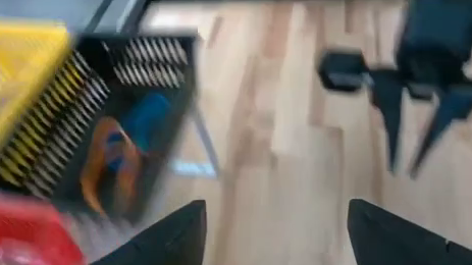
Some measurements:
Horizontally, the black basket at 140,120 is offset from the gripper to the left.
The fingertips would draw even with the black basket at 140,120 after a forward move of 17 cm.
